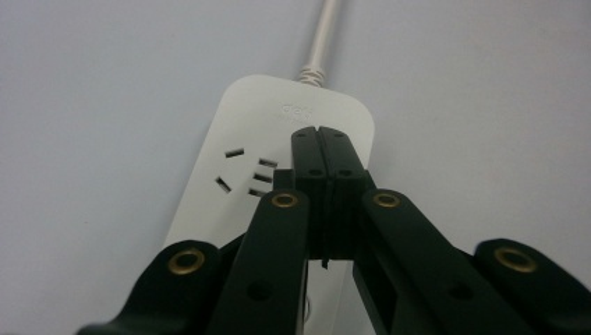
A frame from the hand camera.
### What's the z-distance of the spot at pixel (392, 165) from the camera?
[A] 15.4 cm
[B] 8.7 cm
A

### Find the distance between the spot at pixel (367, 221) and the camera.
[A] 3.6 cm
[B] 7.2 cm
[C] 1.8 cm
B

### Now determine: the spot at pixel (340, 271) or the spot at pixel (379, 288), which is farther from the camera?
[A] the spot at pixel (379, 288)
[B] the spot at pixel (340, 271)
B

### Let me know the depth of the spot at pixel (423, 151).
[A] 40.0 cm
[B] 64.0 cm
[C] 25.0 cm
[D] 15.6 cm
D

### Guess how far the spot at pixel (57, 271) is from the lens.
[A] 26.2 cm
[B] 50.3 cm
[C] 13.6 cm
[D] 96.6 cm
C

